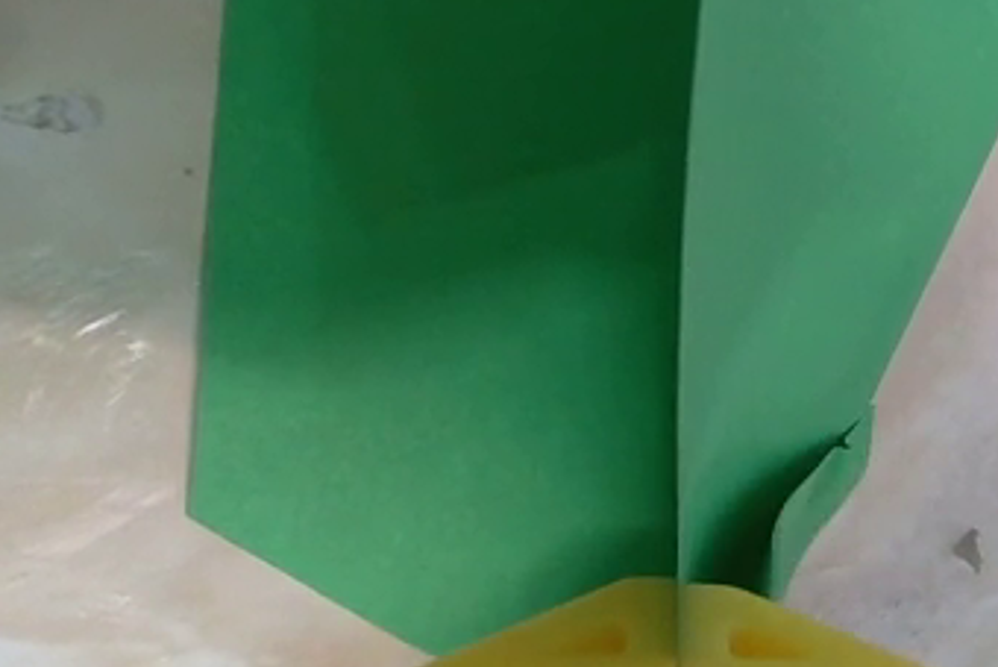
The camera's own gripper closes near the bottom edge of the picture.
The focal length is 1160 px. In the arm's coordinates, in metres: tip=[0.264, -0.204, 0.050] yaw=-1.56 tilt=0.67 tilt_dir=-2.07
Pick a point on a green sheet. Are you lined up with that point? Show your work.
Green sheet: at (603, 148)
Going straight down, the gripper lands at: (480, 364)
Offset right in the picture ≈ 0.015 m
Offset up in the picture ≈ 0.021 m
Picture right, in the arm's axes = (cos(yaw), sin(yaw)) = (cos(-1.56), sin(-1.56)) = (0.011, -1.000)
Picture up, in the arm's axes = (-sin(yaw), cos(yaw)) = (1.000, 0.011)
Move = offset right × picture right + offset up × picture up = 0.015 × (0.011, -1.000) + 0.021 × (1.000, 0.011) = (0.021, -0.015) m
Target = tip + move = (0.264, -0.204) + (0.021, -0.015) = (0.285, -0.219) m
Distance to move = √(0.021² + (-0.015)²) = 0.026 m
Lined up (within 0.02 m)? 0.026 ≥ 0.02, so no
